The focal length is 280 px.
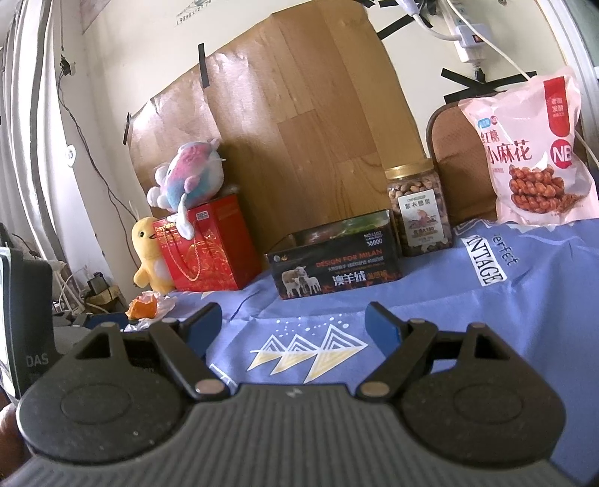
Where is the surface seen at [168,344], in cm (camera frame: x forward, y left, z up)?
(7.4, 3.7, -3.1)

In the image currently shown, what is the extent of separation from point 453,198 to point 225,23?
62.2cm

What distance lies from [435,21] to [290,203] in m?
0.499

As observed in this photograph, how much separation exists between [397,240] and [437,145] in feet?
0.653

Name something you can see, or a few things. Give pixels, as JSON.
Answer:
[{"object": "pink snack bag", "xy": [532, 157]}]

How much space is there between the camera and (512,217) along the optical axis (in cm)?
37.5

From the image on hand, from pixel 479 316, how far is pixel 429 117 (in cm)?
37.5

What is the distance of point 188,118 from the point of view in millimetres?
611

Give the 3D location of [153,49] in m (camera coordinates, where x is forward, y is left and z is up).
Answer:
(0.575, 0.385, 0.533)

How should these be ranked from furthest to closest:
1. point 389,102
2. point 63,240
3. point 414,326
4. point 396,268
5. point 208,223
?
point 63,240 > point 208,223 > point 389,102 > point 396,268 > point 414,326

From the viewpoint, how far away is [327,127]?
0.508m

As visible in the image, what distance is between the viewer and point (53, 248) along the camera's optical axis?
2.790ft

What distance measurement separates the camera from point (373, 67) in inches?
16.99

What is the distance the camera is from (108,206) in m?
0.760

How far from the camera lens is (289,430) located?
44 millimetres

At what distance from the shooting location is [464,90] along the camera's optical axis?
0.384 metres

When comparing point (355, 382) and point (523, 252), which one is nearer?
point (355, 382)

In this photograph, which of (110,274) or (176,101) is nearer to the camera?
(176,101)
